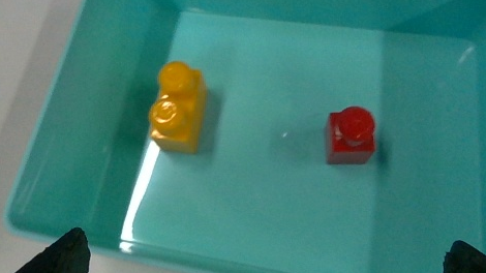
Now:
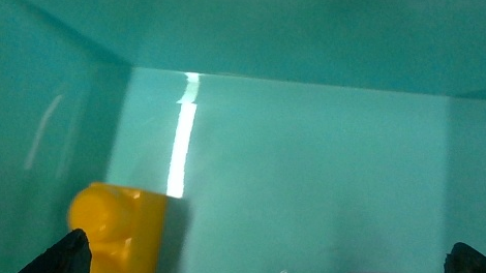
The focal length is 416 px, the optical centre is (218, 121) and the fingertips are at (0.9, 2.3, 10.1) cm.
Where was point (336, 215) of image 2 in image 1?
[316, 97]
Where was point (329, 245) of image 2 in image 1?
[312, 113]
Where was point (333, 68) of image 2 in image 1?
[310, 9]
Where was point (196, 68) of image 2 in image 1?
[222, 12]
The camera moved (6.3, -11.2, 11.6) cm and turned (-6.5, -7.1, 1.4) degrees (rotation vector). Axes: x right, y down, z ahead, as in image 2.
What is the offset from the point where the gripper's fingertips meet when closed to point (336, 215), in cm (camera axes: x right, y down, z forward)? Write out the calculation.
Same point in image 1: (316, 97)
Lens distortion: small
Corrected for the turn = (316, 97) rotated by (6.5, 7.1, -1.4) degrees = (373, 44)
Disparity in y = 44 - 215 = -171 px
Pixels from centre = 44 - 121 = -77 px
Depth = (focal length * move down - pixels from centre * move ahead) / disparity = (416 * (-11.2) - (-77) * 11.6) / (-171) = (-4659.2 - (-893.2)) / (-171) = -3766 / (-171) = 22.0 cm
Right of the camera = (x - centre x) * depth / focal length = (336 - 218) * 22.0 / 416 = 6.2 cm
Down from the camera = (y - centre y) * depth / focal length = (215 - 121) * 22.0 / 416 = 5.0 cm
Offset = (right, down, depth) - fingertips = (6.2, 5.0, 22.0) - (0.9, 2.3, 10.1) = (5.3, 2.7, 11.9) cm
Between the fingers? no
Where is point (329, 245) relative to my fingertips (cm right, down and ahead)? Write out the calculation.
Same point in image 1: (312, 113)
Lens distortion: small
Corrected for the turn = (312, 113) rotated by (6.5, 7.1, -1.4) degrees = (368, 61)
Disparity in y = 61 - 245 = -184 px
Pixels from centre = 61 - 121 = -60 px
Depth = (focal length * move down - pixels from centre * move ahead) / disparity = (416 * (-11.2) - (-60) * 11.6) / (-184) = (-4659.2 - (-696)) / (-184) = -3963.2 / (-184) = 21.5 cm
Right of the camera = (x - centre x) * depth / focal length = (329 - 218) * 21.5 / 416 = 5.7 cm
Down from the camera = (y - centre y) * depth / focal length = (245 - 121) * 21.5 / 416 = 6.4 cm
Offset = (right, down, depth) - fingertips = (5.7, 6.4, 21.5) - (0.9, 2.3, 10.1) = (4.8, 4.1, 11.4) cm
Between the fingers? no
